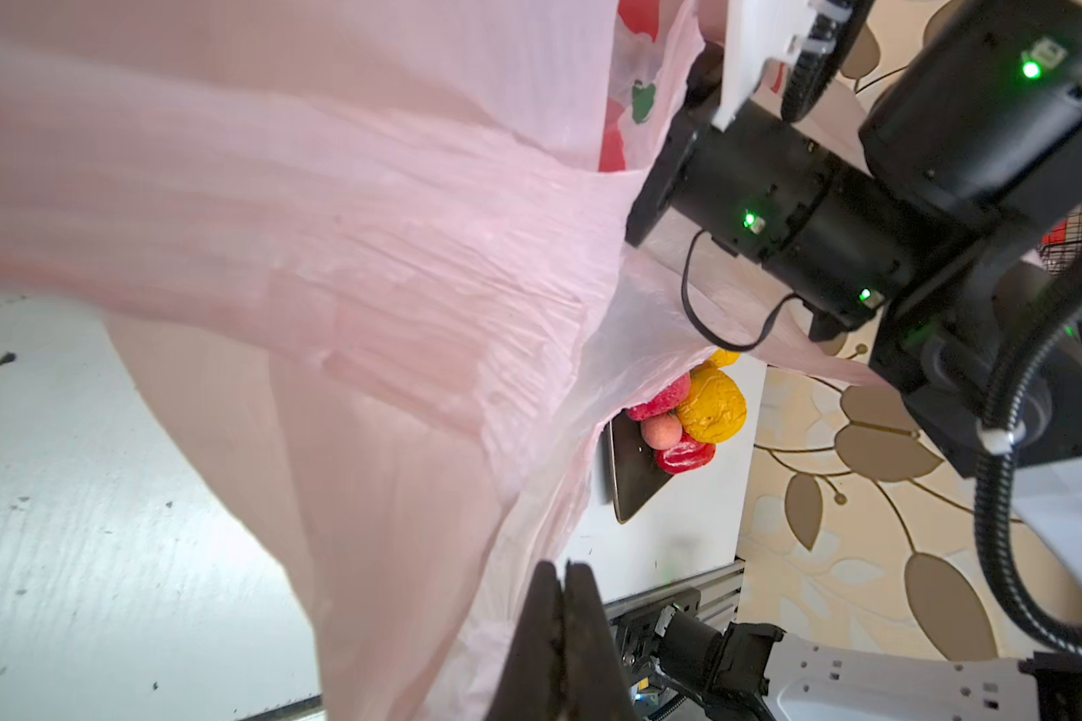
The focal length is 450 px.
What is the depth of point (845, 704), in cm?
33.7
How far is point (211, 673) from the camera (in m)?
0.192
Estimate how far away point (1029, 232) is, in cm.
15.0
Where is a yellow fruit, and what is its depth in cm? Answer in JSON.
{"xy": [711, 412], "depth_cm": 40.8}
